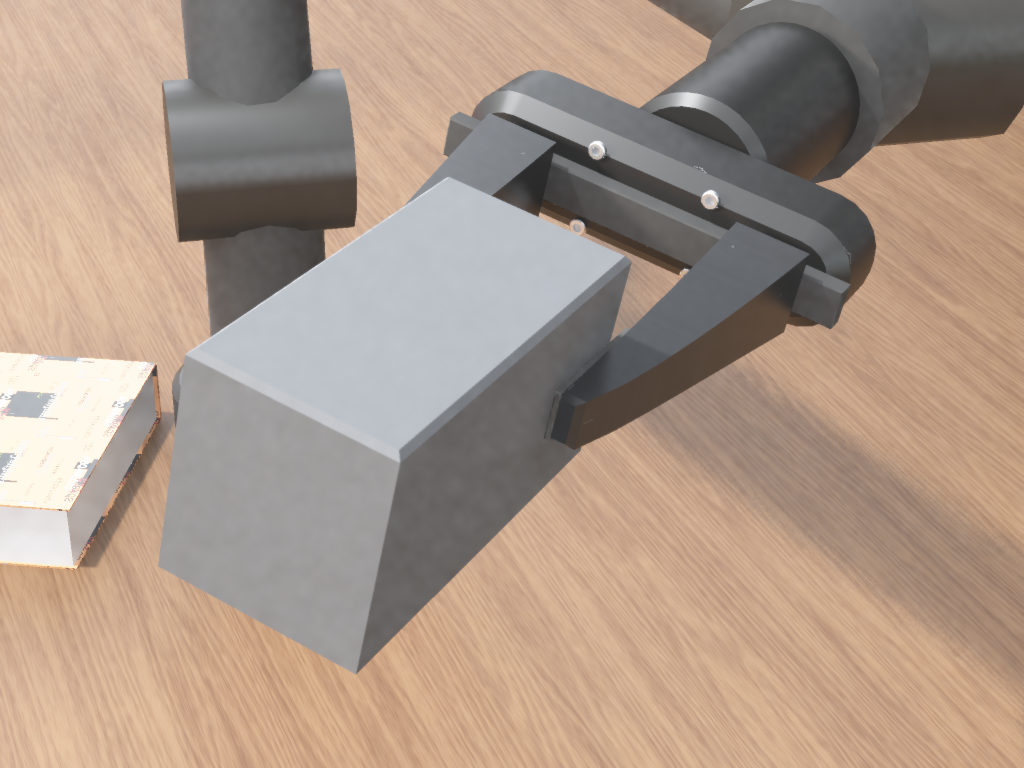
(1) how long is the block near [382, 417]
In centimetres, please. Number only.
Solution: 11.6
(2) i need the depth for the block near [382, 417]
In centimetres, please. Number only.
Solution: 37.9
